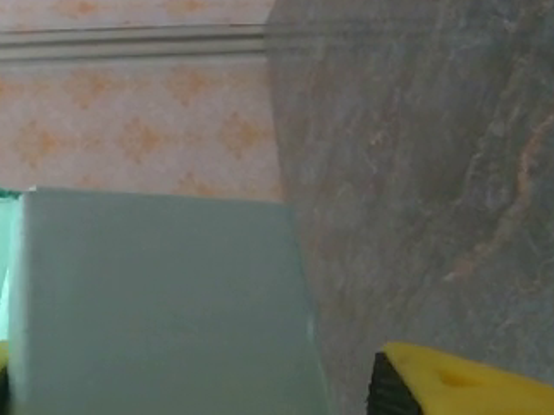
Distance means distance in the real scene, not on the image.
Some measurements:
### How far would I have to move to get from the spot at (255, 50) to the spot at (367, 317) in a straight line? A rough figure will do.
426 mm

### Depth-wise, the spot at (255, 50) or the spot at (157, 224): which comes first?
the spot at (157, 224)

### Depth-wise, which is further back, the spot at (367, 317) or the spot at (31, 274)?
the spot at (367, 317)

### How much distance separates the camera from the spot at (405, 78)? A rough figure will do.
416 mm

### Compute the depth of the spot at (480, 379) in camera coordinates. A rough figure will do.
85 mm

